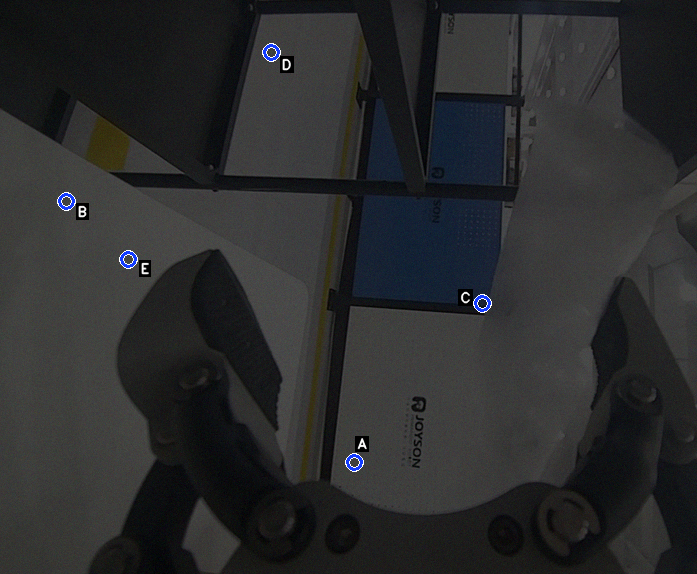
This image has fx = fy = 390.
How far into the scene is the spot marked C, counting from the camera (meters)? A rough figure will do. 2.33 meters.
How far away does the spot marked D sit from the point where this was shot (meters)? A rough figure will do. 1.50 meters.
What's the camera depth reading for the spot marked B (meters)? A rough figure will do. 0.23 meters.
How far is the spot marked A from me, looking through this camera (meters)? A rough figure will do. 2.39 meters.
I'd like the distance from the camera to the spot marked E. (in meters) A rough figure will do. 0.27 meters.
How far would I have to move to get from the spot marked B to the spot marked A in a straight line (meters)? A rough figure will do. 2.44 meters.
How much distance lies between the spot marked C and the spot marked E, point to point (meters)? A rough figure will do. 2.28 meters.
